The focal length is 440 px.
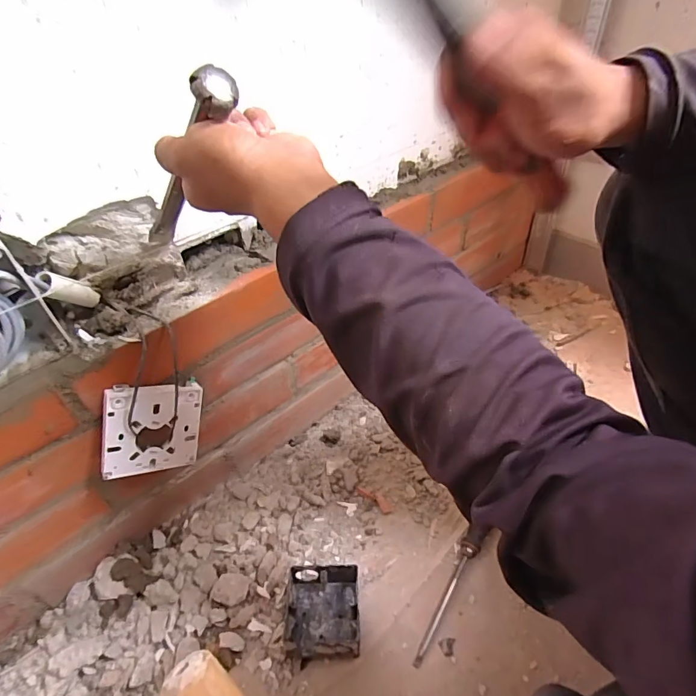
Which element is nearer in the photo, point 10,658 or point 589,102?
point 589,102

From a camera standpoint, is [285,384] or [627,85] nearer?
[627,85]

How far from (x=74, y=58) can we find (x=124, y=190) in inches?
3.74

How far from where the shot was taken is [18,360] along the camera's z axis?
0.365 metres

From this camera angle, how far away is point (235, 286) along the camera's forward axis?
45.3cm

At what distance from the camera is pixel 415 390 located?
236 mm

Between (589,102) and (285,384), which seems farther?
(285,384)

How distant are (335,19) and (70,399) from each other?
423 mm

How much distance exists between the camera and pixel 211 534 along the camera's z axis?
0.537m

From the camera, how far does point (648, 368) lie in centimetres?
40.9

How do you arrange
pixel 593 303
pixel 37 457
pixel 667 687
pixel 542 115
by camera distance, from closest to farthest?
pixel 667 687 < pixel 542 115 < pixel 37 457 < pixel 593 303

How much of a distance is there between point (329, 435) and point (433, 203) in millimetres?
356

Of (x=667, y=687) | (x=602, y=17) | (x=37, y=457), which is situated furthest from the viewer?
(x=602, y=17)

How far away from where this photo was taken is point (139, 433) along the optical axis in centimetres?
42.2

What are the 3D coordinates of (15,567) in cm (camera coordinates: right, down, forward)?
(-32.8, 21.7, 43.4)

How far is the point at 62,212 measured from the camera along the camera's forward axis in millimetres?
350

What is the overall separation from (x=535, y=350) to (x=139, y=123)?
13.93 inches

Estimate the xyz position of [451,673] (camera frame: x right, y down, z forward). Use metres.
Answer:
(0.100, 0.316, 0.427)

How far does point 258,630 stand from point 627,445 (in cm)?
42.7

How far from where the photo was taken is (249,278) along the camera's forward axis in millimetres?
461

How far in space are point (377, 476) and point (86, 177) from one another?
0.456 meters

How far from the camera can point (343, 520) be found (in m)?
0.547

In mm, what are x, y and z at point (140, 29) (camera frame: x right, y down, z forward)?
(-160, -245, 338)
